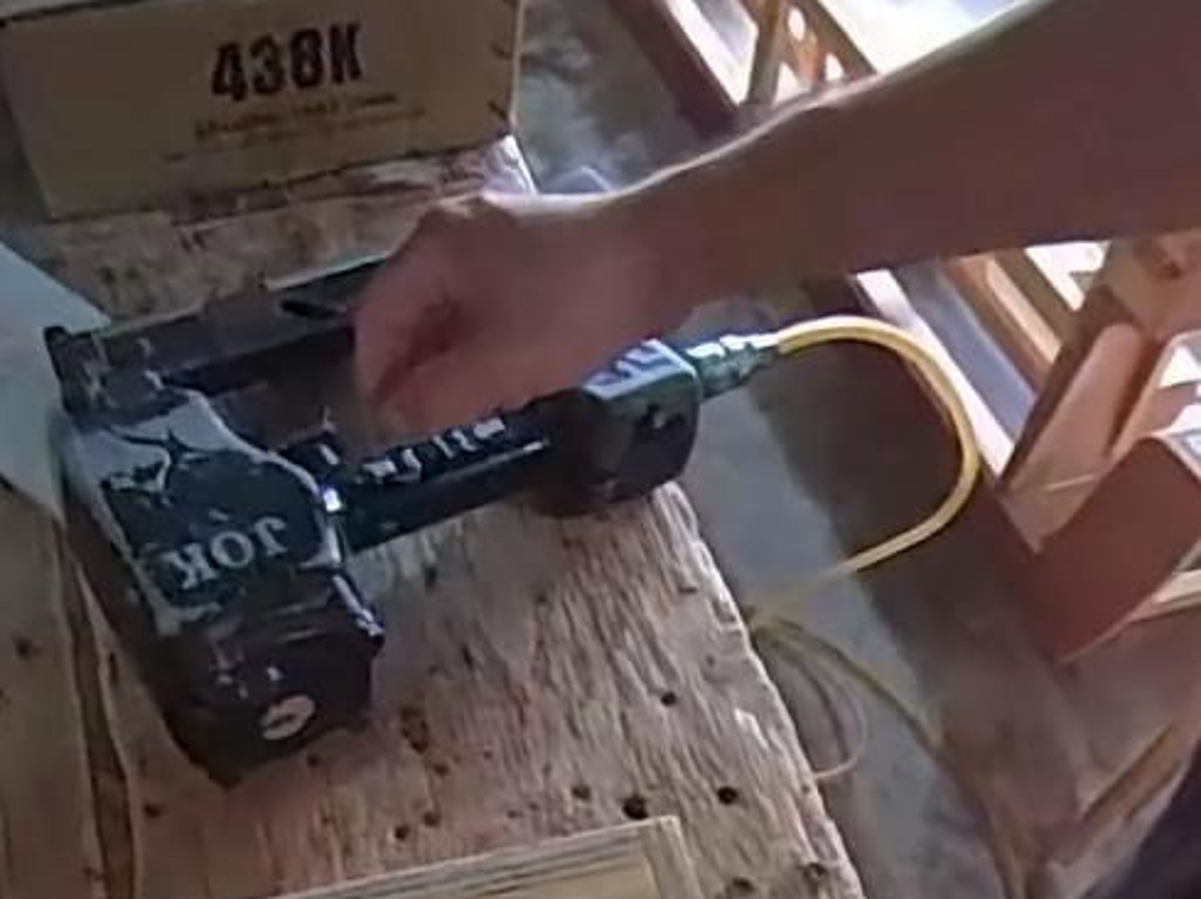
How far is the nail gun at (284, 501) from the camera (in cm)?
53.0
